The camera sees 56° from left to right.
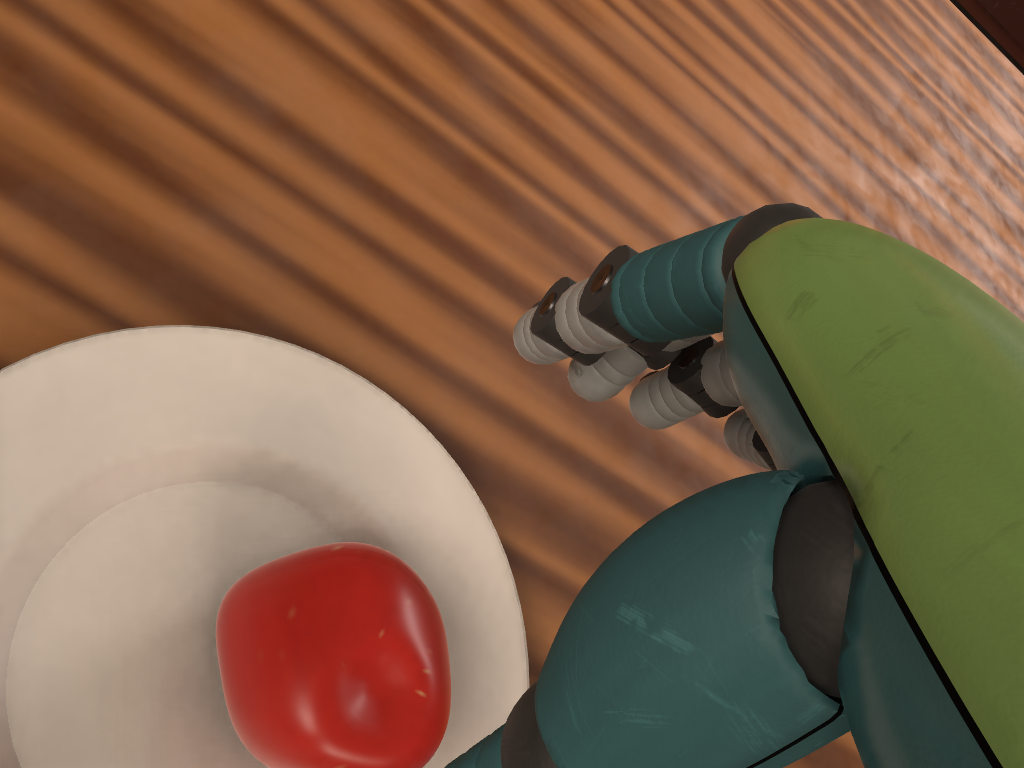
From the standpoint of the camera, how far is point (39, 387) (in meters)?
0.37

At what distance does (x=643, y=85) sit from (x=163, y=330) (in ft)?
1.37

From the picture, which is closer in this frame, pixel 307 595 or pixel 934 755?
pixel 934 755

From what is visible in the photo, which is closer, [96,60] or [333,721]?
[333,721]

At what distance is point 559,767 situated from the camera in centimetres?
11.5

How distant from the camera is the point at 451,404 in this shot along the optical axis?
0.50m

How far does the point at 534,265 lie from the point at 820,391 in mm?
468

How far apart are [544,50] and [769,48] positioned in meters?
0.26

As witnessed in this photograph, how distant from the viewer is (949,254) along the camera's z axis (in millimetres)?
861

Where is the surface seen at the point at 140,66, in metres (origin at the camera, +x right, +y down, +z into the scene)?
(-0.178, -0.152, 0.464)

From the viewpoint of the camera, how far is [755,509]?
0.324 feet

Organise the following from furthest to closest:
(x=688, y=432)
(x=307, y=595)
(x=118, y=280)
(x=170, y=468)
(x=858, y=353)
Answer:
1. (x=688, y=432)
2. (x=118, y=280)
3. (x=170, y=468)
4. (x=307, y=595)
5. (x=858, y=353)

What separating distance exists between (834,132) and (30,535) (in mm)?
702

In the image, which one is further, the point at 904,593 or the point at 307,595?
the point at 307,595

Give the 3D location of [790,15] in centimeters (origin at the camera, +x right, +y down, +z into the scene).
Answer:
(24.4, -32.3, 84.8)

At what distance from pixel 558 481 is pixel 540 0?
13.42 inches

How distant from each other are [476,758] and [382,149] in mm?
443

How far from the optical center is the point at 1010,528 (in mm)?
80

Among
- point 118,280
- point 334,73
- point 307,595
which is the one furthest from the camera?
point 334,73

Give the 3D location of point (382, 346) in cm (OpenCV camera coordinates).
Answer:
(-6.5, -1.9, 48.7)

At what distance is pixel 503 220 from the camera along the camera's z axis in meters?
0.56

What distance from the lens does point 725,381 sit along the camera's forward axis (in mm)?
208

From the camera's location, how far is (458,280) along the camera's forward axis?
53.0 centimetres
